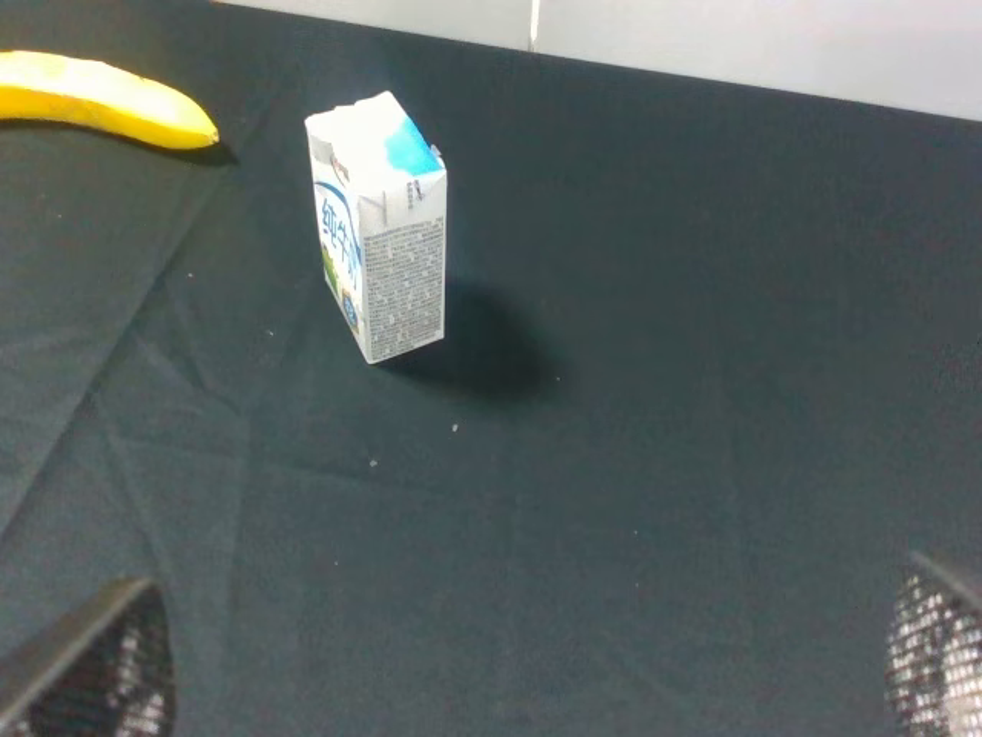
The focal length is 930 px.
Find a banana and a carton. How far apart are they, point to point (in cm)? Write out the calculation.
Banana: pixel (102, 102), depth ≈ 55.0 cm
Carton: pixel (381, 224), depth ≈ 39.4 cm
Offset across the image ≈ 20.4 cm
Depth offset = 55.0 - 39.4 = 15.6 cm
Distance = √(offset across the image² + depth offset²) = √(20.4² + 15.6²) = 25.7 cm
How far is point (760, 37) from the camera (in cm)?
62.9
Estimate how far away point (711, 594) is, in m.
0.402
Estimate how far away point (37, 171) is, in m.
0.536
